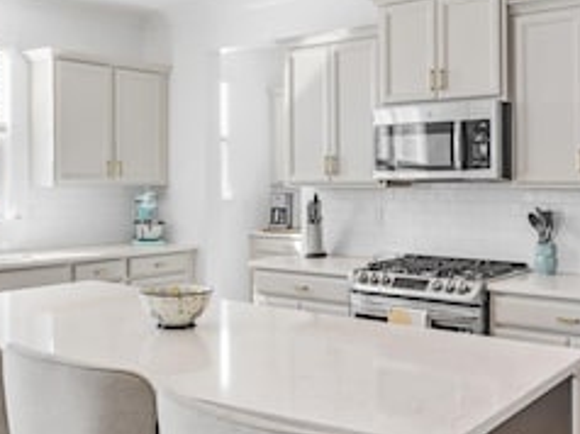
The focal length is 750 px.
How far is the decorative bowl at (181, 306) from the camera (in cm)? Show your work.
Endpoints: (140, 293), (212, 293)
Actual size ~ 23.3 cm
Size in the image = 212 - 140 = 72 px
Distance = focal length * actual size / size in the image = 750 * 23.3 / 72 = 242.7 cm
